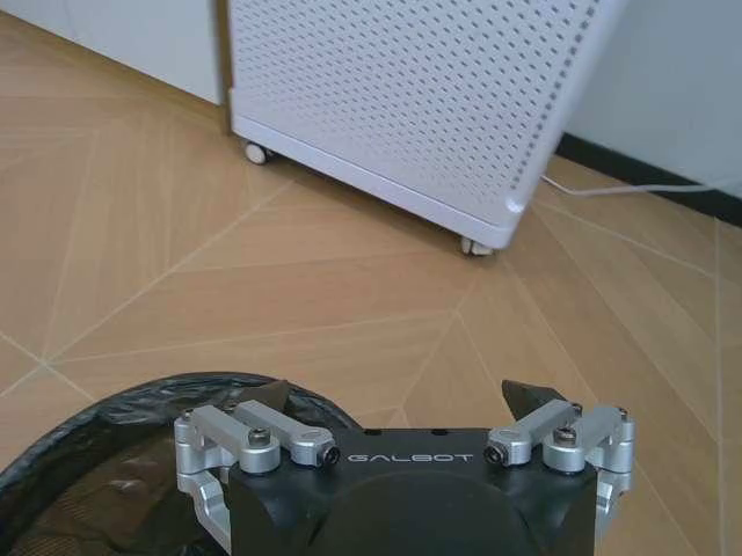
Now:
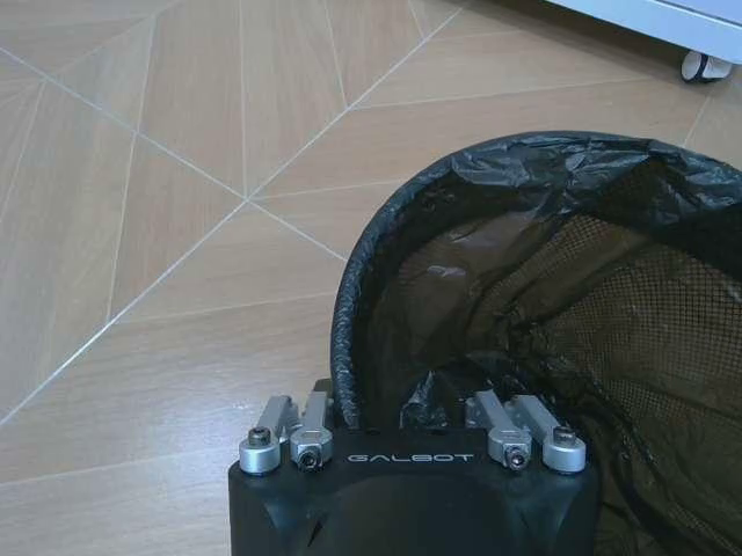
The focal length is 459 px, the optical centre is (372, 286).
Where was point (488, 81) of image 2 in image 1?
[304, 249]
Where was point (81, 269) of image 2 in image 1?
out of view
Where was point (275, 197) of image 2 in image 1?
[75, 361]
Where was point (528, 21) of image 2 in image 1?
[347, 196]
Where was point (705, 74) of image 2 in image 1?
[475, 252]
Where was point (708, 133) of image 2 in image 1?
[478, 300]
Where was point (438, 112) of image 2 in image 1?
[253, 277]
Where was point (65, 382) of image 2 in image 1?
out of view
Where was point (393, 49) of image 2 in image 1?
[224, 216]
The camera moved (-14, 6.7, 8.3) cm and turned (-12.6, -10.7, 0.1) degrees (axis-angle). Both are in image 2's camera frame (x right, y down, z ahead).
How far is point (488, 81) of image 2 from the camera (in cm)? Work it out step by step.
In image 1: (304, 249)
Lens distortion: small
With the camera's turn undone = (304, 249) rotated by (12.6, 10.7, -0.1) degrees = (389, 145)
Disparity in x = 389 − 488 = -99 px
Pixels from centre = 389 − 372 = 17 px
Depth = (focal length × move right − pixels from centre × move ahead) / disparity = (459 × (-14) − 17 × 8.3) / (-99) = (-6426 − 141.1) / (-99) = -6567.1 / (-99) = 66.3 cm
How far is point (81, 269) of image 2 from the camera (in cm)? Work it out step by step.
In image 1: out of view, so can't triangulate
Depth ≈ 49.4 cm
